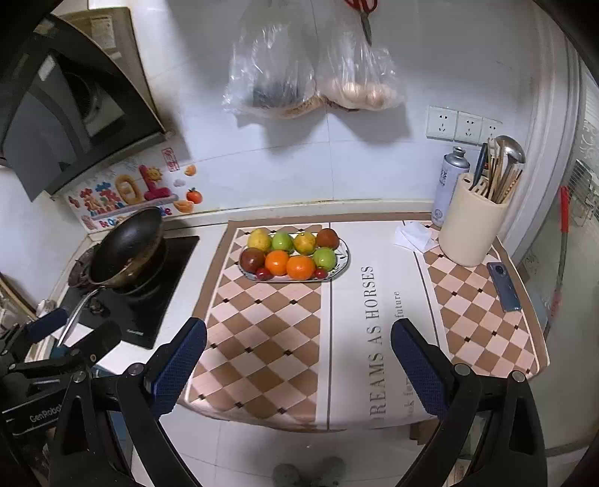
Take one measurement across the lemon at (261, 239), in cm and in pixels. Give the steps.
Real size: about 5.8 cm
Edge pixels: (249, 235), (271, 243)
Size in the image = sqrt((271 - 249)^2 + (243 - 235)^2) = 23 px
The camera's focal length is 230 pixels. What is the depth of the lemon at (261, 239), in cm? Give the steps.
Depth = focal length * real size / size in the image = 230 * 5.8 / 23 = 58.0 cm
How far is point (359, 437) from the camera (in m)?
0.82
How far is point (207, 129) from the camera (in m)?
0.52
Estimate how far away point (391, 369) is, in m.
0.37
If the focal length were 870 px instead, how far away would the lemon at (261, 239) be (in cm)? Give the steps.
Depth = focal length * real size / size in the image = 870 * 5.8 / 23 = 219.4 cm
